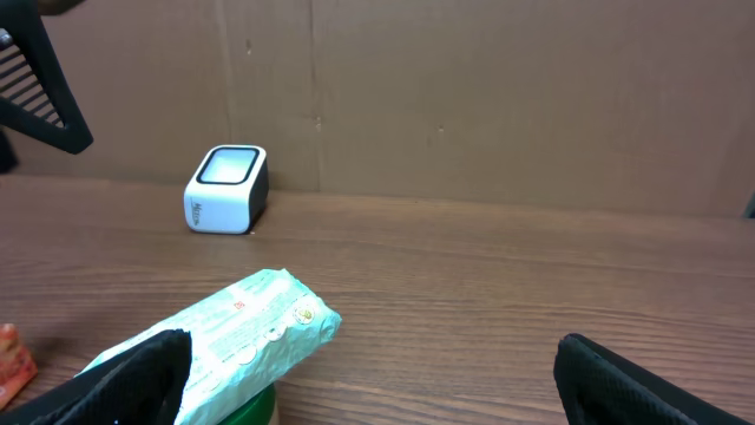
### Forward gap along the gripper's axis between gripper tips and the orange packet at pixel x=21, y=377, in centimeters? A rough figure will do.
14

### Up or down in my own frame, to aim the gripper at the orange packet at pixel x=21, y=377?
down

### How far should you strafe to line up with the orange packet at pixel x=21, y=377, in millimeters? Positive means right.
-273

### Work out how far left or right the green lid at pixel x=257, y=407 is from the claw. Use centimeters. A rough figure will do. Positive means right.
-6

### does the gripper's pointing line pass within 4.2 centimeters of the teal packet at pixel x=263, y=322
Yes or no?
no

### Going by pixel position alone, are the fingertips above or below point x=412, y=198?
below

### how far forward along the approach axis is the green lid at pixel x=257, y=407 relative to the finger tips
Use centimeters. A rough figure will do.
7

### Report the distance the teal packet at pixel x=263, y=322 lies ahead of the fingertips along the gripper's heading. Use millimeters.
90

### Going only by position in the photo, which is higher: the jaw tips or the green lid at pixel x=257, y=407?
the jaw tips

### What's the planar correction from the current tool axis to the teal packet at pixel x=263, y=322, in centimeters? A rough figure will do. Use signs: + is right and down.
(-6, 7)

